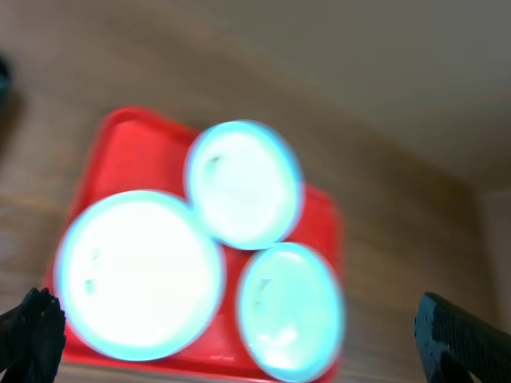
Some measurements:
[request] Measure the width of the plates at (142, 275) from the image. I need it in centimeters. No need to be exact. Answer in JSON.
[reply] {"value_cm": 18}
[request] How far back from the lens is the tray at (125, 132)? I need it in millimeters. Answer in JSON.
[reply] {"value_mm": 446}
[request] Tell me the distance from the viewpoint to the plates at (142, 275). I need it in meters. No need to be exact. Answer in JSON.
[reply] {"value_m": 0.40}
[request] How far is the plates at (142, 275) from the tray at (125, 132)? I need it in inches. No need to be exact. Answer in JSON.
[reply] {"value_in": 7}
